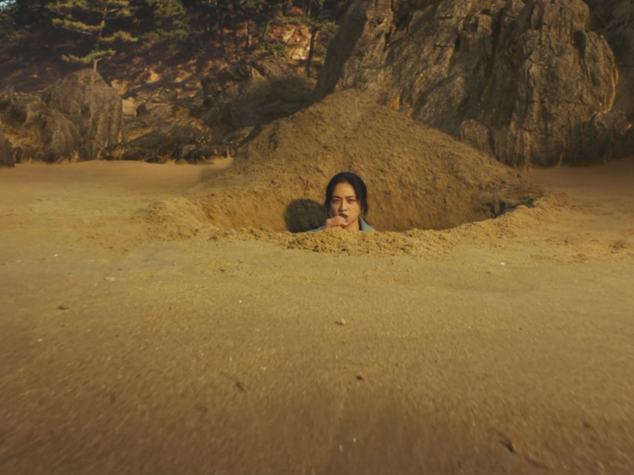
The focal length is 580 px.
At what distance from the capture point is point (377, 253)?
2688 millimetres

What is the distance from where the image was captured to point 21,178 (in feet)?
22.0

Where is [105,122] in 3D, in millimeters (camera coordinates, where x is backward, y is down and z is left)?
(-10473, -2037, 3712)

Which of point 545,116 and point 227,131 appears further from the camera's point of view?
point 227,131

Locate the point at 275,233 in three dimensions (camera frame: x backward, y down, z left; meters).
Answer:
(-3.31, -0.02, 0.23)

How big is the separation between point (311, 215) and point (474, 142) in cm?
371

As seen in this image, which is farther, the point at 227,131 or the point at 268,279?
the point at 227,131

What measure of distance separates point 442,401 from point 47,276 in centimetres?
163

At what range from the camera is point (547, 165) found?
7.16 meters

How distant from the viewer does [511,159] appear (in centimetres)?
735

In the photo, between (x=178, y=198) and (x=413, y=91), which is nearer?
(x=178, y=198)

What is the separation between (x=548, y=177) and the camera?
6.34m

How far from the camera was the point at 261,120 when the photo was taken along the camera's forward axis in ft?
39.4

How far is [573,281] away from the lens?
2095 millimetres

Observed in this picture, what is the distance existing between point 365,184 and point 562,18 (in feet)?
17.2

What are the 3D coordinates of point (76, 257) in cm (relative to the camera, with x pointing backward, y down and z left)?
(-258, 9, 103)

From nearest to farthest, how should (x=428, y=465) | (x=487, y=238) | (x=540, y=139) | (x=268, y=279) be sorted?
(x=428, y=465) → (x=268, y=279) → (x=487, y=238) → (x=540, y=139)

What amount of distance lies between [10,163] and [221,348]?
7855 mm

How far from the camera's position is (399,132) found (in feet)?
17.2

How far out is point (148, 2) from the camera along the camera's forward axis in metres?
24.8

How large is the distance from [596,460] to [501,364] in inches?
14.9

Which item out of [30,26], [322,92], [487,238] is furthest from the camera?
[30,26]

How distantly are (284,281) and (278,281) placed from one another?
0.02 metres
